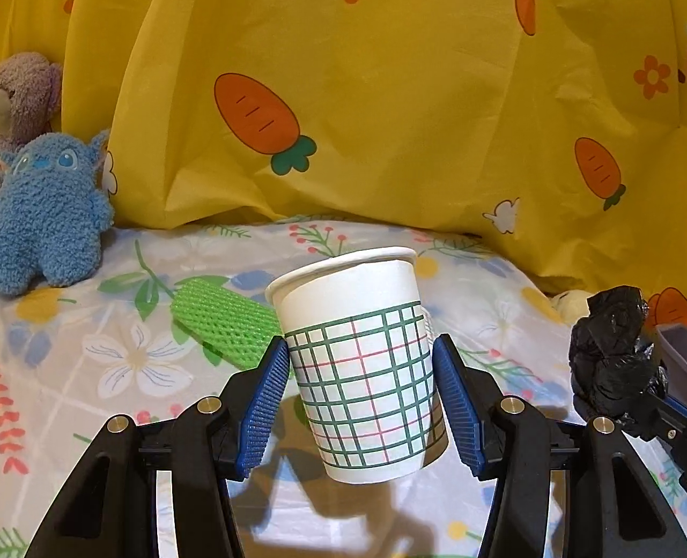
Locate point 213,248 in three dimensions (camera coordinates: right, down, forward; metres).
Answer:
(-0.152, -0.034, 0.360)

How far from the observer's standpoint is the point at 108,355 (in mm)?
217

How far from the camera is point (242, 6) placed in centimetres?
27.1

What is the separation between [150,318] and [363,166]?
0.986 ft

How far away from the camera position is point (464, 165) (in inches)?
13.86

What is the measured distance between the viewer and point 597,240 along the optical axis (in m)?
0.496

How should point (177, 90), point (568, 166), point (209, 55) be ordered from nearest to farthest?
1. point (177, 90)
2. point (209, 55)
3. point (568, 166)

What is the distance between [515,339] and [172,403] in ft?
1.076

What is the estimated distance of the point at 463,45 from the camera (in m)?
0.261

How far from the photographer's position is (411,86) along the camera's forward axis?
0.310m

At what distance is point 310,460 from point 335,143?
35.4 centimetres

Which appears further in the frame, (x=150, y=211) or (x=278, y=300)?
(x=150, y=211)

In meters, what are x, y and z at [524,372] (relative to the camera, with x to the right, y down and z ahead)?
(0.176, 0.095, 0.276)

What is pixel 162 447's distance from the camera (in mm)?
67

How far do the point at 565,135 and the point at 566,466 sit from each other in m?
0.526

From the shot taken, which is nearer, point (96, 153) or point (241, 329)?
point (241, 329)

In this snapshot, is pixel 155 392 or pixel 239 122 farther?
pixel 239 122

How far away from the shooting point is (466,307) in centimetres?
34.1

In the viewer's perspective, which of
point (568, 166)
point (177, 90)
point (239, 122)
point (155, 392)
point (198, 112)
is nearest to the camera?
point (155, 392)

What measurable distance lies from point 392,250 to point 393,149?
0.303 meters

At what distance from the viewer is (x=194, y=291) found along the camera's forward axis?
26.1cm

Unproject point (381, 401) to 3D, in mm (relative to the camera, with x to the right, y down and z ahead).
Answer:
(11, 38, 96)
